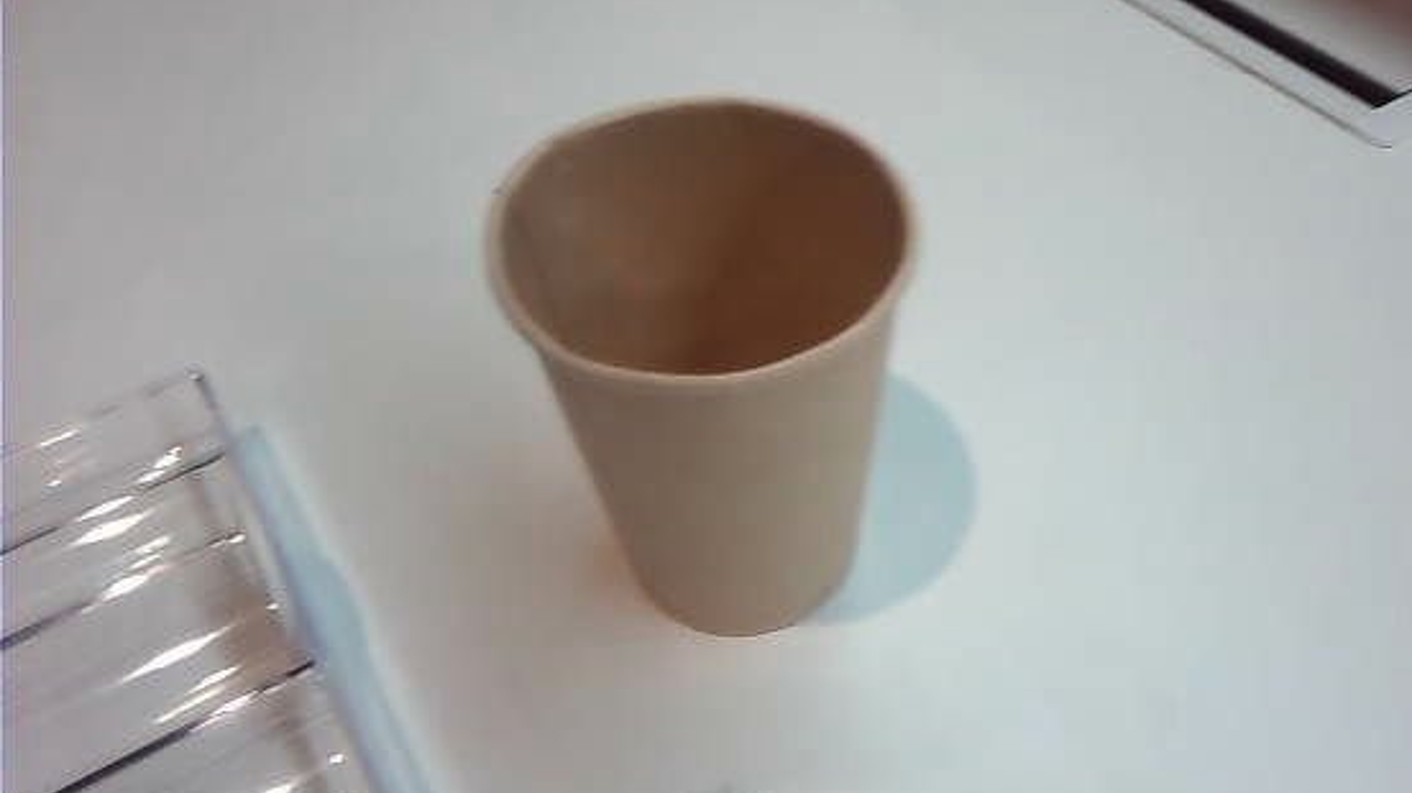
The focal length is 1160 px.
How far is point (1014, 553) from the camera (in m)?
0.26
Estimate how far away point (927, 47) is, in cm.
40.3
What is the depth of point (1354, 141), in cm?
36.0
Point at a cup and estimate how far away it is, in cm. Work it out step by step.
Pixel: (702, 257)
Edges: (633, 111), (853, 550)
Apparent size = √((853 − 633)² + (550 − 111)²) = 491 px
True size ≈ 9.9 cm
Distance = focal length × true size ÷ apparent size = 1160 × 9.9 ÷ 491 = 23.4 cm
